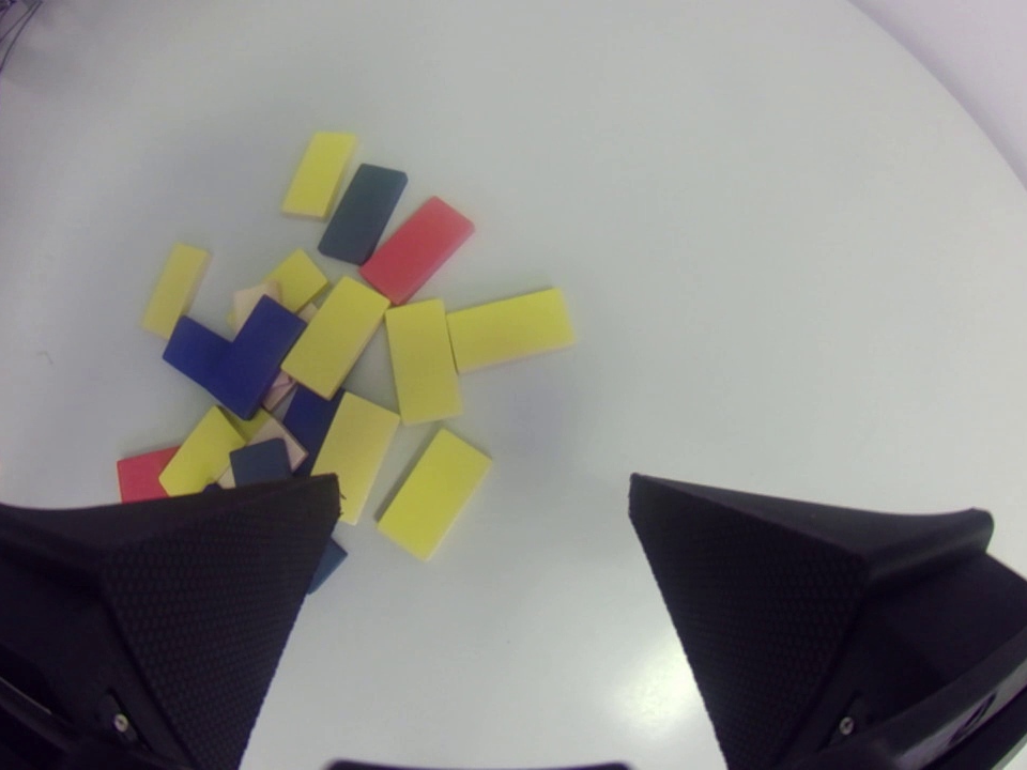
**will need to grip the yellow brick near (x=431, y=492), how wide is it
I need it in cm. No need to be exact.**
2

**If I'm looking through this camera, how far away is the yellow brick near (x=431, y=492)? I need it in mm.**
159

